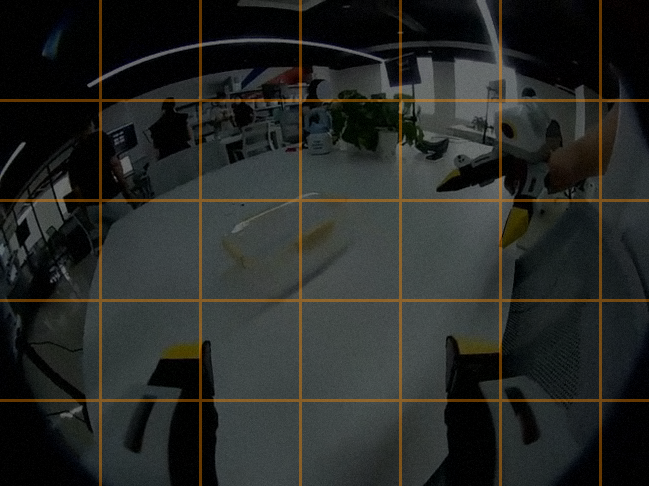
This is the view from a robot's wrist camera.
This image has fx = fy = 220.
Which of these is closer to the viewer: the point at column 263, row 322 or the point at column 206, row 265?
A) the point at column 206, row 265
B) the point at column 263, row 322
B) the point at column 263, row 322
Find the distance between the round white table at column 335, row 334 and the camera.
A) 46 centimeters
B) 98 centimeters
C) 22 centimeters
C) 22 centimeters
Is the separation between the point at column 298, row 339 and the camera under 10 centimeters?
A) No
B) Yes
A) No
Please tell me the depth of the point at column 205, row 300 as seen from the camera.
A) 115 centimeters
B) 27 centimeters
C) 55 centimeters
B) 27 centimeters
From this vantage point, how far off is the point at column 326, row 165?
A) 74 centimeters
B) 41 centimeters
A) 74 centimeters
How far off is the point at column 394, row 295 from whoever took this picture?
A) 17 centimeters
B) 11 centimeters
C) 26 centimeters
C) 26 centimeters
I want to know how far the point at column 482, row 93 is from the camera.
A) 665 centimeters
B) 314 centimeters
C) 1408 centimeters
B) 314 centimeters
